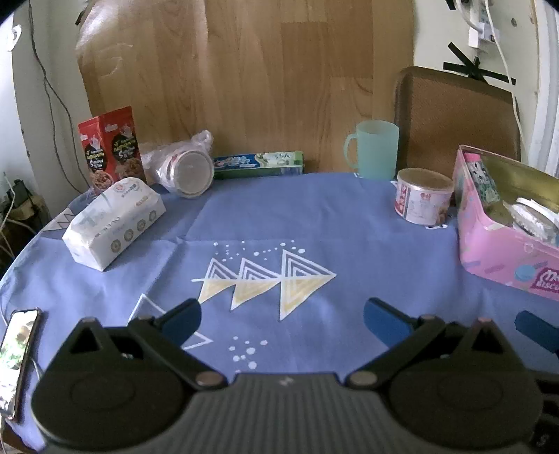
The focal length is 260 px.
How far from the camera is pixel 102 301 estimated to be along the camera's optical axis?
0.775ft

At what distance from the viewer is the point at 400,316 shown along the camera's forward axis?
0.105 metres

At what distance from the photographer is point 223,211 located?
0.386 m

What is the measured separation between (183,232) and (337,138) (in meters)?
0.365

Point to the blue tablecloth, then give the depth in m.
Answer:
(279, 217), 0.361 m

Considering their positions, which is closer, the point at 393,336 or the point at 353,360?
the point at 393,336

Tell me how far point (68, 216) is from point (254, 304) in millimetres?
459

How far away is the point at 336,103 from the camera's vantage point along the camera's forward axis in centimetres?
46.9

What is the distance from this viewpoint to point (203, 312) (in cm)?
22.9

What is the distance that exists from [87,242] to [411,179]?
0.435 m

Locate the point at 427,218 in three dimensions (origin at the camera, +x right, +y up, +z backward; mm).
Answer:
(190, 28, -313)

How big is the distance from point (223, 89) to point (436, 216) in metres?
0.461

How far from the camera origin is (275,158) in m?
0.488

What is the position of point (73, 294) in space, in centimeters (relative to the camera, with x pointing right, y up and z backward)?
(-27.2, -7.1, -24.4)

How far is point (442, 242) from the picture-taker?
28.1 cm

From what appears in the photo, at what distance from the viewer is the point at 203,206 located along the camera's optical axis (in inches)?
15.79

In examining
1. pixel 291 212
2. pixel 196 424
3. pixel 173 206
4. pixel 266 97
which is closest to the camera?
pixel 196 424

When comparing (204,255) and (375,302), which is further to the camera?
(204,255)

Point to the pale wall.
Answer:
(440, 31)
